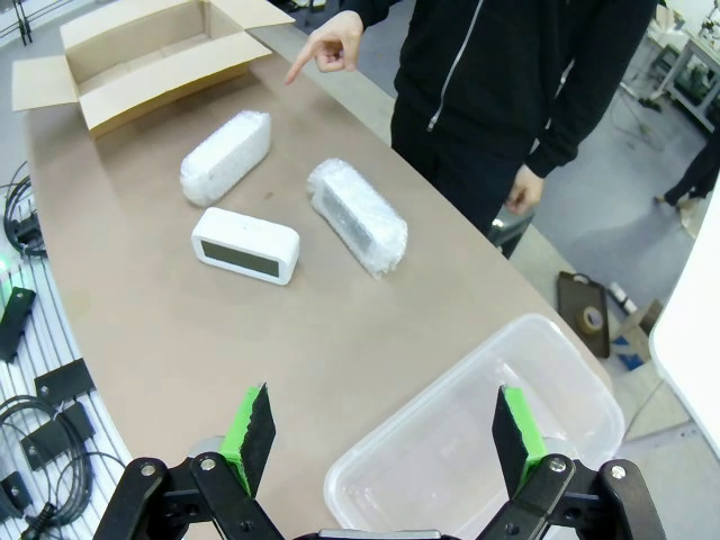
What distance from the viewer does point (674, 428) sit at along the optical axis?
2.374 feet

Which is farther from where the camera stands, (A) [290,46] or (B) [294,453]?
(A) [290,46]

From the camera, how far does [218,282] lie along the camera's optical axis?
0.535 meters

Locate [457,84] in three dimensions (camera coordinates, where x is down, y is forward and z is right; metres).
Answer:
(-0.335, 0.644, 0.167)

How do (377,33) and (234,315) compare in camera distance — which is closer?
(234,315)

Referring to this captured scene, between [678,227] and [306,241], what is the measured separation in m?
2.755

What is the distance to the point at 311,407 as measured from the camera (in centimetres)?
47.4

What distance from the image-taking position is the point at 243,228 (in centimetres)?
49.8

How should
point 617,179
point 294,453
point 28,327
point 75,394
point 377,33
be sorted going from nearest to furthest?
point 294,453 → point 75,394 → point 28,327 → point 617,179 → point 377,33

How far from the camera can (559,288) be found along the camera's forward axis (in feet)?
5.557

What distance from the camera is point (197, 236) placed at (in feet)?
1.615

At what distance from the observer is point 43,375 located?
1.772 ft

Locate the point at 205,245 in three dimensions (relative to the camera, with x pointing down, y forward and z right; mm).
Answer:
(-41, 504, -201)

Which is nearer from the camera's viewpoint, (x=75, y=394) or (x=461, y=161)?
(x=75, y=394)

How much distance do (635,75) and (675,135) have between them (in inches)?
37.46

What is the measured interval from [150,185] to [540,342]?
0.629 metres

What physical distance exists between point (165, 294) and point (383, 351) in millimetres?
303

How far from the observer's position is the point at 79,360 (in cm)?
57.5

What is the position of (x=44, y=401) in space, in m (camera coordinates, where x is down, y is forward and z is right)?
(0.207, 0.518, -0.531)

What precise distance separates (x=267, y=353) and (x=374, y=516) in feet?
0.784

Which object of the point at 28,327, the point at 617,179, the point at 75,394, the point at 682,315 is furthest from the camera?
the point at 617,179

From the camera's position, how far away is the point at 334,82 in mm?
2178

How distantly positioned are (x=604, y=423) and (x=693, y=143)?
4.063 metres
